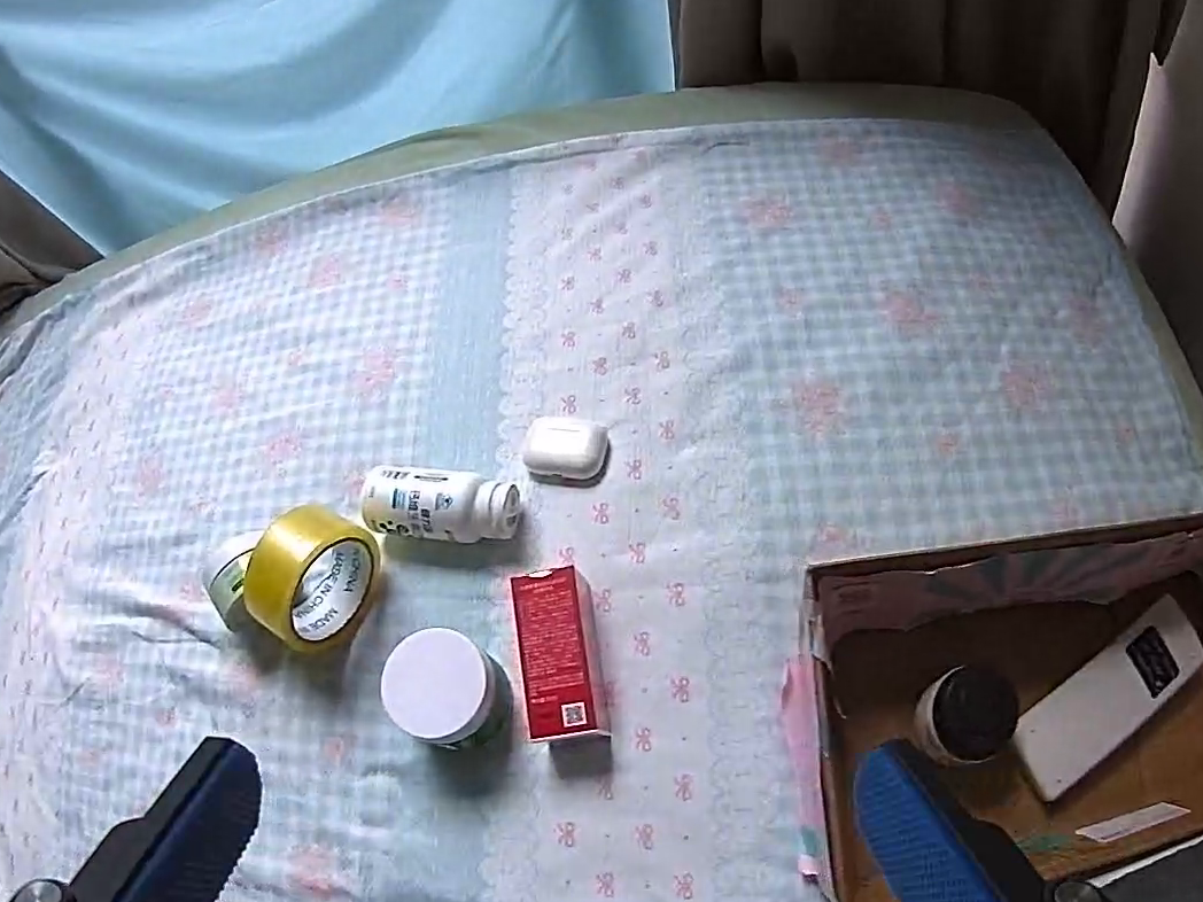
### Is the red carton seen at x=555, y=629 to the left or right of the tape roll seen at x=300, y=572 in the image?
right

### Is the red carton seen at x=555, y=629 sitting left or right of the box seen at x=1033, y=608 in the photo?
left

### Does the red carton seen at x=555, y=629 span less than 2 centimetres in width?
no

